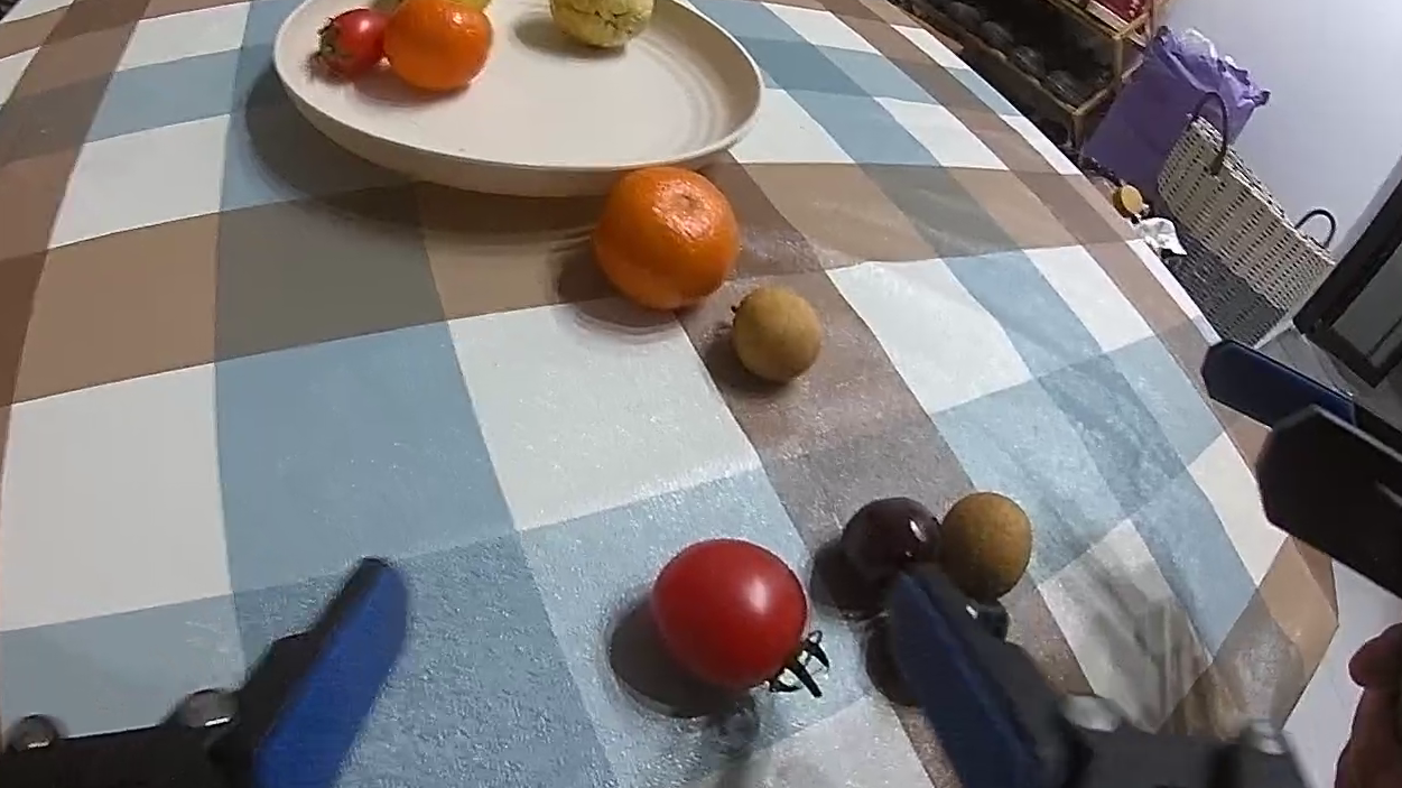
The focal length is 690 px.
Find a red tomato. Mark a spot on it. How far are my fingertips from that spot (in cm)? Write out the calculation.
Where the fingertips would meet: at (648, 557), depth ~ 13.1 cm
Red tomato: at (731, 613), depth ~ 12.0 cm
Forward = object depth - fingertip depth = 12.0 - 13.1 = -1.1 cm
Right of the fingertips ~ 1.5 cm
Down from the fingertips ~ 0.8 cm
Distance = sqrt(forward**2 + right**2 + down**2) = sqrt((-1.1)**2 + 1.5**2 + 0.8**2) = 2.0 cm
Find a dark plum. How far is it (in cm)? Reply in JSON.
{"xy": [885, 537], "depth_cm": 14.5}
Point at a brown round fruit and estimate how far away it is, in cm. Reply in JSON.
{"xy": [986, 546], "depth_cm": 14.5}
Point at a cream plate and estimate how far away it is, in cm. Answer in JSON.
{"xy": [555, 126], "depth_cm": 24.7}
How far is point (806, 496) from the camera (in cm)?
17.3
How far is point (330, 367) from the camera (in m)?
0.161
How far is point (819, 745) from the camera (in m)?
0.132
